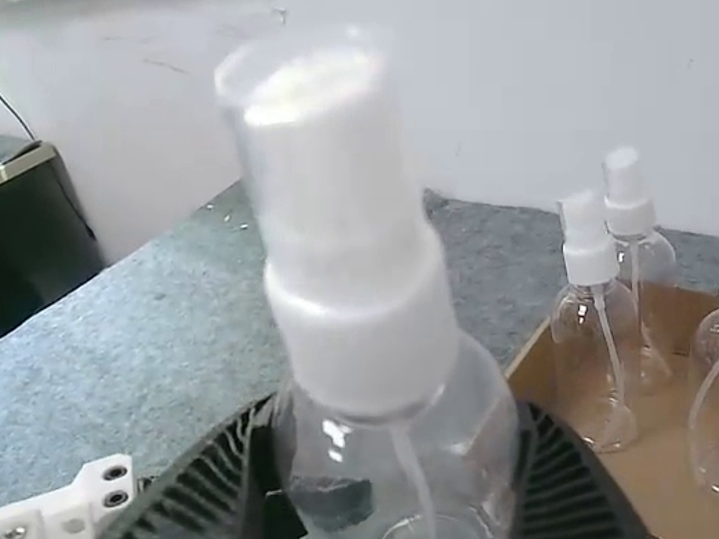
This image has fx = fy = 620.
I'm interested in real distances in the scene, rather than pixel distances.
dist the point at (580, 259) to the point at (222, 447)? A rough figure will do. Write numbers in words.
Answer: twenty-five centimetres
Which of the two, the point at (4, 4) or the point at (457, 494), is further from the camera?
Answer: the point at (4, 4)
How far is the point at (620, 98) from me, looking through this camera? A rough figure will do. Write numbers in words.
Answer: fifty-three centimetres
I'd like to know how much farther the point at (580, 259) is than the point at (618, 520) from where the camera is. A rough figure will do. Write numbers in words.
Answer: twenty-three centimetres
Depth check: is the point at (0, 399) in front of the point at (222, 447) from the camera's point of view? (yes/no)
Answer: no
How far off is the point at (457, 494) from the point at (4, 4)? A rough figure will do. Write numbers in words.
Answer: one hundred twenty centimetres
